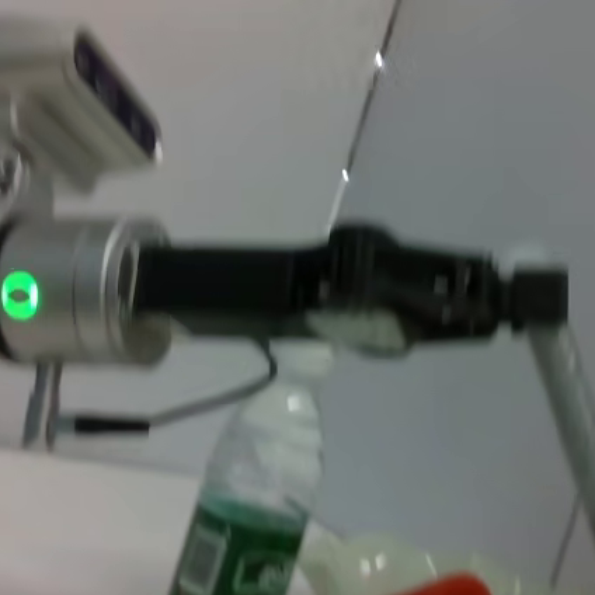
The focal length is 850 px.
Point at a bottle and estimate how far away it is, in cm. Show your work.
Location: (265, 466)
Endpoints: (197, 500), (308, 520)
Size in the image = √((308 − 197)² + (520 − 500)²) = 113 px
Physical size ≈ 5.7 cm
Depth = focal length × physical size ÷ size in the image = 850 × 5.7 ÷ 113 = 42.9 cm
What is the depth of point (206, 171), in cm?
84.7
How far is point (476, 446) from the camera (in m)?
0.703
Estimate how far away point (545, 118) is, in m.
0.729
